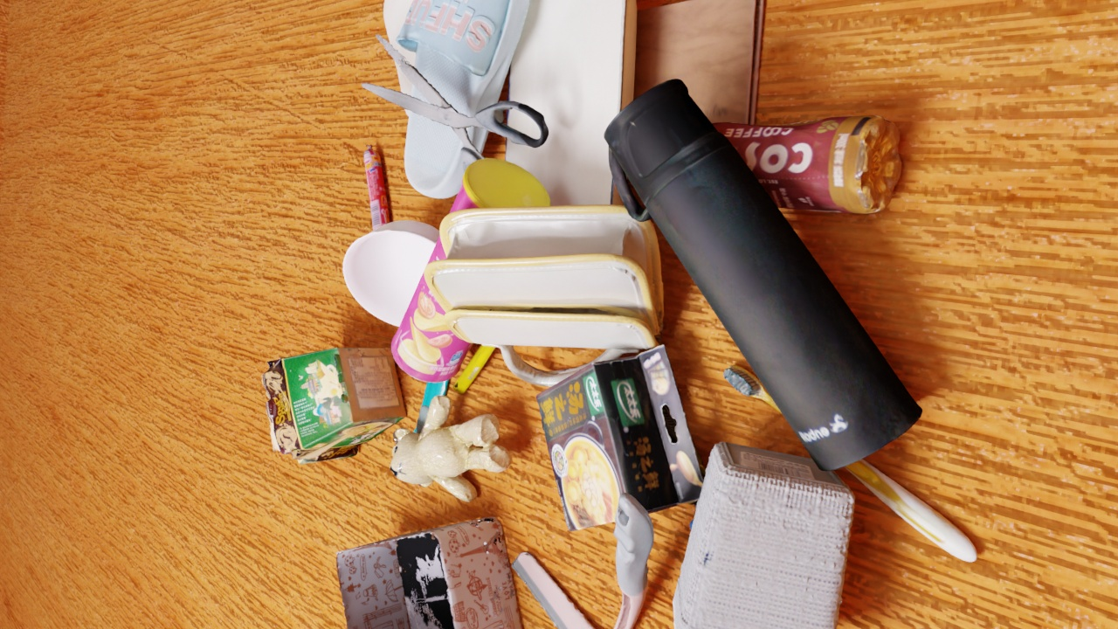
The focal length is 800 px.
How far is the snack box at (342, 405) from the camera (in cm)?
84.1
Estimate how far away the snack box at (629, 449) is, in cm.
60.2
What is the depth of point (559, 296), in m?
0.576
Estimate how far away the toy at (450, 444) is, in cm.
73.9
